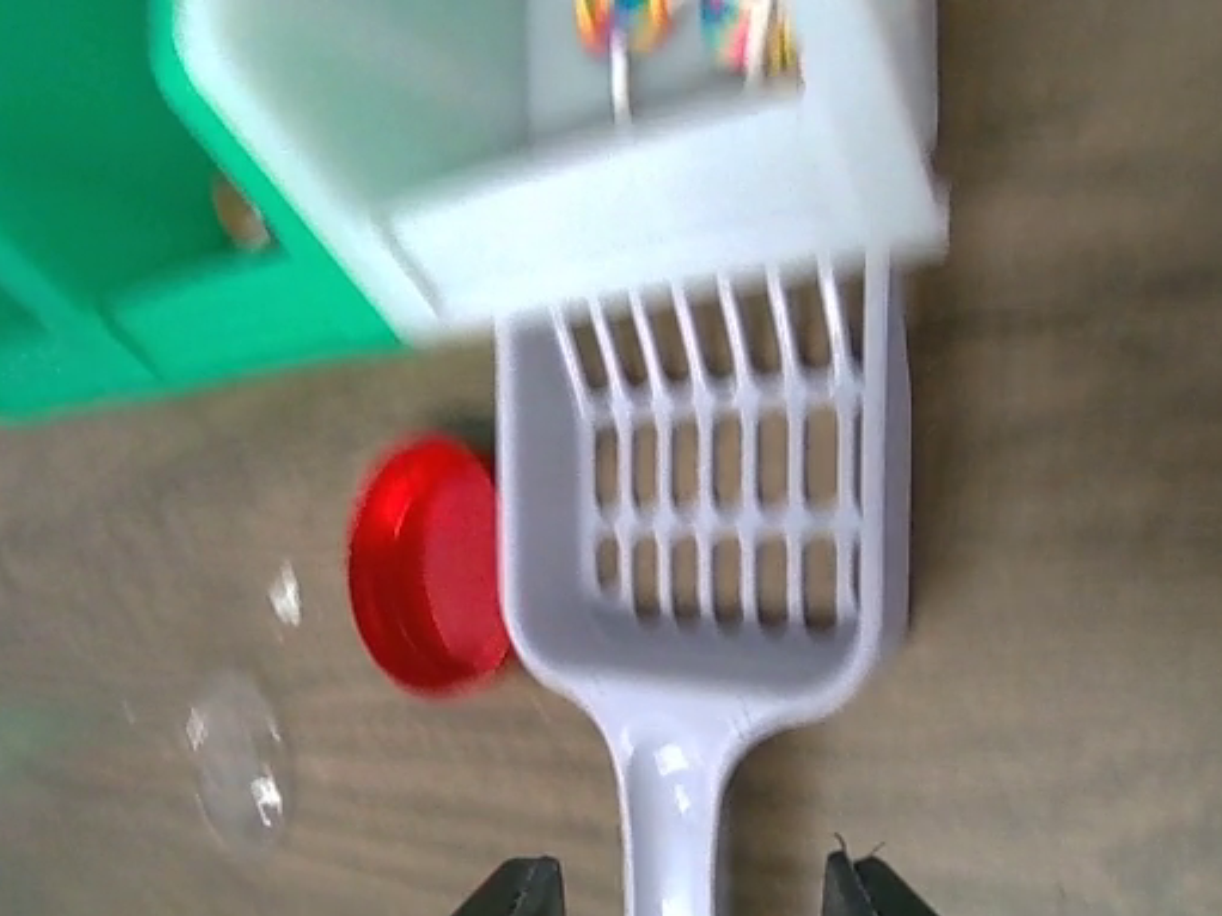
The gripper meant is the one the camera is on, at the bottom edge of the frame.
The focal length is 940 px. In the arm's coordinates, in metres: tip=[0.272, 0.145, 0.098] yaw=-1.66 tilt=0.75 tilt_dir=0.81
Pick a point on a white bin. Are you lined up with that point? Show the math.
White bin: pixel (445, 142)
Going straight down, the gripper lands at: (982, 766)
Offset right in the picture: about -0.104 m
Offset up in the picture: about 0.127 m
Picture right, in the arm's axes = (cos(yaw), sin(yaw)) = (cos(-1.66), sin(-1.66)) = (-0.089, -0.996)
Picture up, in the arm's axes = (-sin(yaw), cos(yaw)) = (0.996, -0.089)
Move = offset right * picture right + offset up * picture up = -0.104 * (-0.089, -0.996) + 0.127 * (0.996, -0.089) = (0.136, 0.092) m
New position = tip + move = (0.272, 0.145) + (0.136, 0.092) = (0.408, 0.237) m
Length of the move = sqrt(0.136^2 + 0.092^2) = 0.164 m
Lined up (within 0.02 m)? 0.164 >= 0.02, so no
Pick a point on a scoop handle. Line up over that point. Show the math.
Scoop handle: pixel (673, 790)
Going straight down, the gripper lands at: (982, 766)
Offset right in the picture: about -0.052 m
Offset up in the picture: about -0.008 m
Picture right, in the arm's axes = (cos(yaw), sin(yaw)) = (cos(-1.66), sin(-1.66)) = (-0.089, -0.996)
Picture up, in the arm's axes = (-sin(yaw), cos(yaw)) = (0.996, -0.089)
Move = offset right * picture right + offset up * picture up = -0.052 * (-0.089, -0.996) + (-0.008) * (0.996, -0.089) = (-0.003, 0.053) m
New position = tip + move = (0.272, 0.145) + (-0.003, 0.053) = (0.269, 0.198) m
Length of the move = sqrt((-0.003)^2 + 0.053^2) = 0.053 m
Lined up before moving (within 0.02 m)? 0.053 >= 0.02, so no
